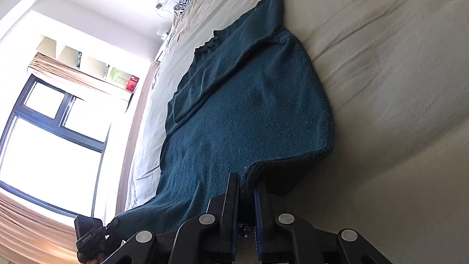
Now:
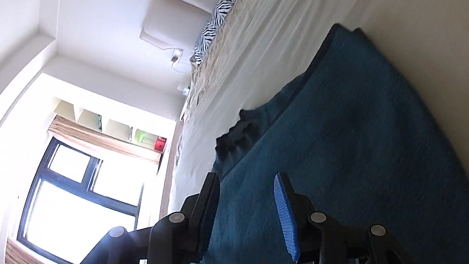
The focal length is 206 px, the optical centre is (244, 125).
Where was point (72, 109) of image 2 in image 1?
[54, 46]
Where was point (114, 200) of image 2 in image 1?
[83, 136]
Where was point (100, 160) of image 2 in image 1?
[74, 97]
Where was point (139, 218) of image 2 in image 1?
[104, 155]
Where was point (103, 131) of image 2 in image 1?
[80, 69]
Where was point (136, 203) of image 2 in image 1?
[103, 140]
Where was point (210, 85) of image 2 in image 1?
[191, 26]
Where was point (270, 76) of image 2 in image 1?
[236, 12]
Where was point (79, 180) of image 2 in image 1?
[52, 116]
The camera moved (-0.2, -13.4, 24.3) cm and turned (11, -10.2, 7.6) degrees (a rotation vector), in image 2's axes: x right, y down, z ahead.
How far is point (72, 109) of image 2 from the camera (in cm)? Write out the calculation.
Match in image 1: (54, 46)
Lens distortion: too large to triangulate
Depth ≈ 204.9 cm
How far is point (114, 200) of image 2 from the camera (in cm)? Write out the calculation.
Match in image 1: (83, 136)
Lens distortion: too large to triangulate
Depth ≈ 214.9 cm
